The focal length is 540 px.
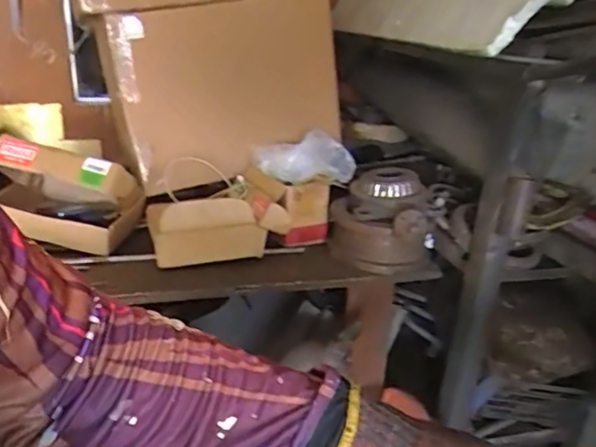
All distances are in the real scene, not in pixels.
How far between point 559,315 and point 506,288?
5.04 inches

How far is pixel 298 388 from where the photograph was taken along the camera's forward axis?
36.7 centimetres

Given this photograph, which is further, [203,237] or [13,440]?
[203,237]

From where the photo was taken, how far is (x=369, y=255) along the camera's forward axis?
3.736ft

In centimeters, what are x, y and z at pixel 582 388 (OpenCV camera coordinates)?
(60.6, 35.1, 119.9)

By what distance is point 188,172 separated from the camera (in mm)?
1370

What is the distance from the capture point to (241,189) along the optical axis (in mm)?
1237

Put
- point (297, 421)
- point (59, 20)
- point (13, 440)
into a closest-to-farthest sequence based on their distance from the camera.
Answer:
point (13, 440) < point (297, 421) < point (59, 20)

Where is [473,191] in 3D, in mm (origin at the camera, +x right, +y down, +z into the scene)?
(468, -87, 1485)

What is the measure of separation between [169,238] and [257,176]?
28.8 cm

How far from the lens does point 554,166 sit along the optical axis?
1418 mm

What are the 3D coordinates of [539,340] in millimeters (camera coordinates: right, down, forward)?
(564, 275, 1308)

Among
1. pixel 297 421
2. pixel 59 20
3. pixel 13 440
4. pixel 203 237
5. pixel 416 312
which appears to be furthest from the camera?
pixel 59 20

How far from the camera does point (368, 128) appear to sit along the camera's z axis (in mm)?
1901

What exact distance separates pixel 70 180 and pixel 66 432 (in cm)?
87.2

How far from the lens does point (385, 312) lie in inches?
47.93

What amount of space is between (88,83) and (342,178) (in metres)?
1.186

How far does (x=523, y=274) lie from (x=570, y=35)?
0.462 metres

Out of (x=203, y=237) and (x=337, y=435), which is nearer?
(x=337, y=435)

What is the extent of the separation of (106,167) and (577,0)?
0.898 m

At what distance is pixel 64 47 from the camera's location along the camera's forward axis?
1742 mm

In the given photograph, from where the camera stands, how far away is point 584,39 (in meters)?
0.988

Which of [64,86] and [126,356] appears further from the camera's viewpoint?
[64,86]
